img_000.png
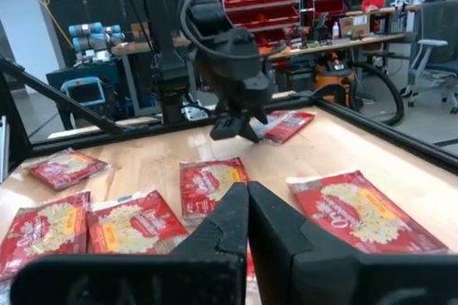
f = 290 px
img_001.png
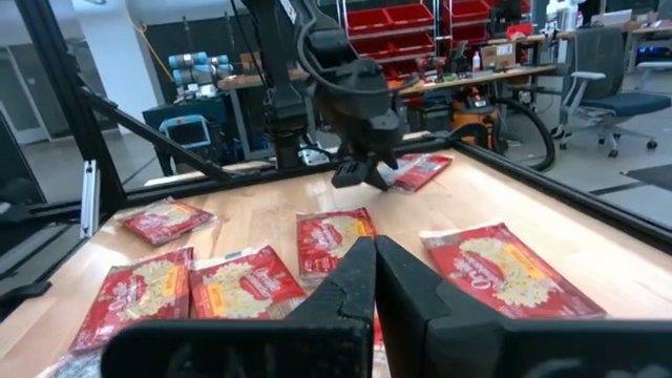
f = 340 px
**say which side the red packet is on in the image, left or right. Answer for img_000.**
Right.

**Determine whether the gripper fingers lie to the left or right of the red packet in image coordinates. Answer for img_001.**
Left.

